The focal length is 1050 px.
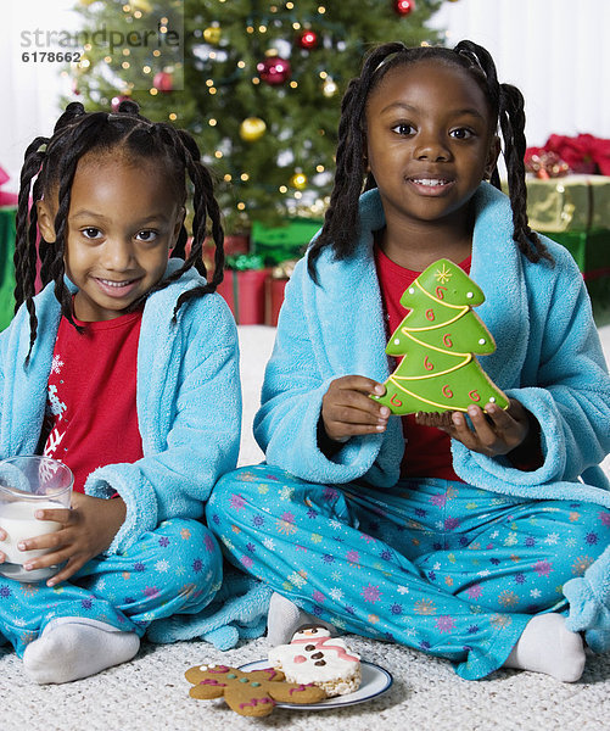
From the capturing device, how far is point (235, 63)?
3611 mm

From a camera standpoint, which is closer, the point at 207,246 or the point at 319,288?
the point at 319,288

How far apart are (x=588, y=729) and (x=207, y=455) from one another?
0.56 m

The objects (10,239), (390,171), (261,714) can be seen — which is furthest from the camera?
(10,239)

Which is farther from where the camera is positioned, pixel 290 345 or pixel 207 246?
pixel 207 246

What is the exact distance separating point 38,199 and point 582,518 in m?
0.84

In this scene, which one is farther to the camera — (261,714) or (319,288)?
(319,288)

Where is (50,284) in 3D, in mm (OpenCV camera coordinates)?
(-360, -114, 1478)

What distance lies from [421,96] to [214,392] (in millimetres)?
464

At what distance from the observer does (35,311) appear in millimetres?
1441

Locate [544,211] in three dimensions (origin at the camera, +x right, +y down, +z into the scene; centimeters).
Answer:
(80, -51, 348)

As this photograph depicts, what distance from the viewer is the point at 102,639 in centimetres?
124

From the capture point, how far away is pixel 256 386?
2688 mm

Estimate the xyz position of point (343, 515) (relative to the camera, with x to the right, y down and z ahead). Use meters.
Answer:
(0.05, 0.20, 1.38)

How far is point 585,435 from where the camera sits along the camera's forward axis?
53.0 inches

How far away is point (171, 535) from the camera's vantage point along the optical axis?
1.29 metres

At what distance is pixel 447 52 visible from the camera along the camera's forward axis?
4.45 ft

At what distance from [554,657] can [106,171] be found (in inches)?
31.9

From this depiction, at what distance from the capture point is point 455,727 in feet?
3.63

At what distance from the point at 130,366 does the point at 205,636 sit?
37 cm

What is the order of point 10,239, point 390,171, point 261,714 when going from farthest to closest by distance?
1. point 10,239
2. point 390,171
3. point 261,714

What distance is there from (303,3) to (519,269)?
2.39 meters

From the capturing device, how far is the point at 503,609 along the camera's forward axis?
1.28 metres
